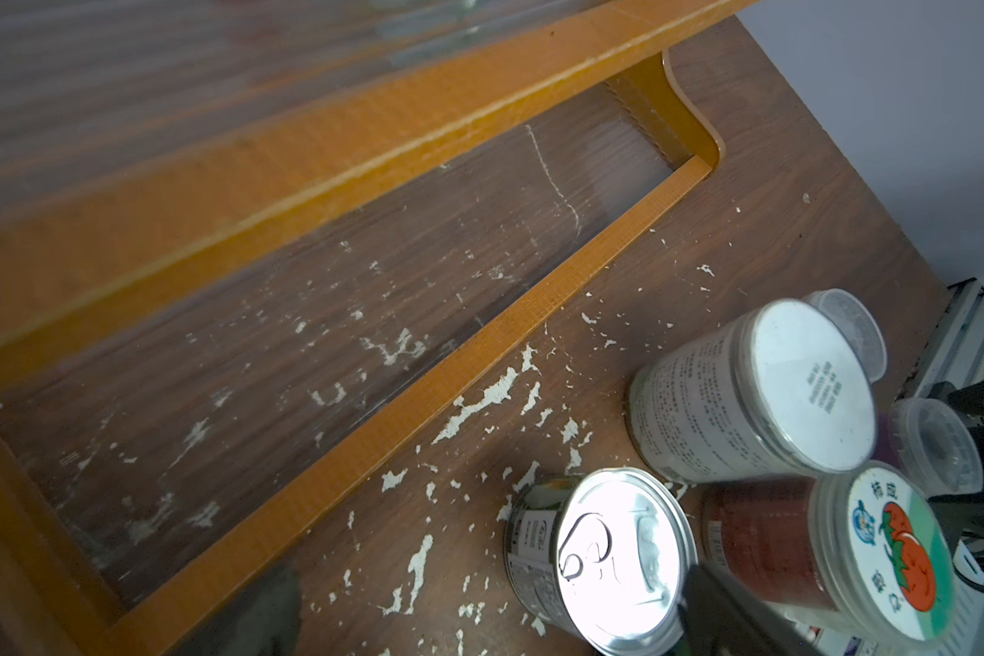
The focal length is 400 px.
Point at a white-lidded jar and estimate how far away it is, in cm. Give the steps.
Position in the image: (755, 402)
Endpoints: (744, 315), (755, 477)
Span in the image = √((755 − 744)² + (477 − 315)²) = 162 px
True span ≈ 8.0 cm
Distance from the camera = focal length × true span ÷ span in the image = 400 × 8.0 ÷ 162 = 19.8 cm
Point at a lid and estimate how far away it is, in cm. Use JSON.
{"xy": [627, 555], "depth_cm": 18.2}
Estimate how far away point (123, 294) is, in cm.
6.3
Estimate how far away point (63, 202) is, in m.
0.064
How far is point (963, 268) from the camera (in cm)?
50.6
